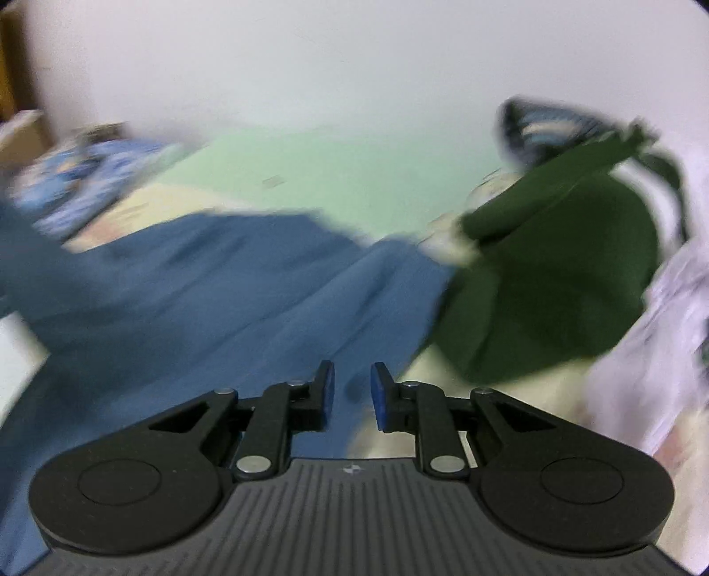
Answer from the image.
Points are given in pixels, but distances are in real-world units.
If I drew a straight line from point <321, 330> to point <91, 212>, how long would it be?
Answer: 22.6 inches
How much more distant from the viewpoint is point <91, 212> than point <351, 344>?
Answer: 10.6 inches
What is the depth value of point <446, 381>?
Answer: 8.0 inches
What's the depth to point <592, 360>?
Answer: 7.6 inches
